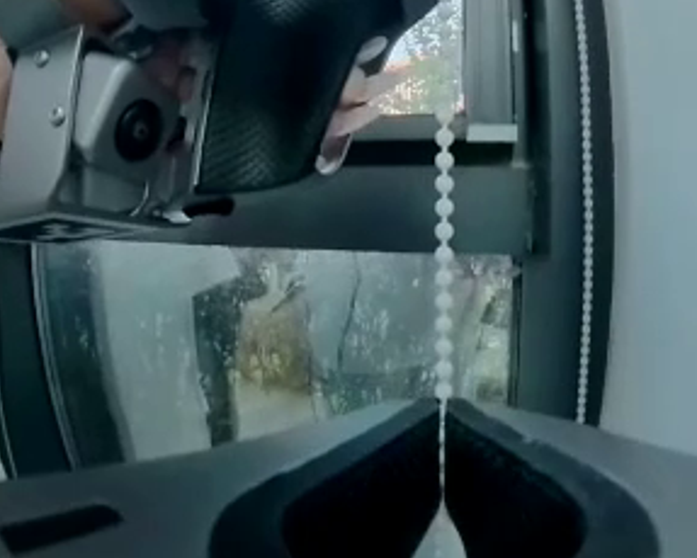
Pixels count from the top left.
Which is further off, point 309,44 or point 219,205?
Point 219,205
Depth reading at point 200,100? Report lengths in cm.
12.8 cm
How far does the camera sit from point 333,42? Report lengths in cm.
11.1 cm
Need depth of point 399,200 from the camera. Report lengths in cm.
24.2 cm
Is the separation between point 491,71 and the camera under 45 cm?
Yes
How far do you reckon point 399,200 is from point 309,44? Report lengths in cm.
14.1 cm
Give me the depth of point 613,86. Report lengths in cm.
14.2 cm
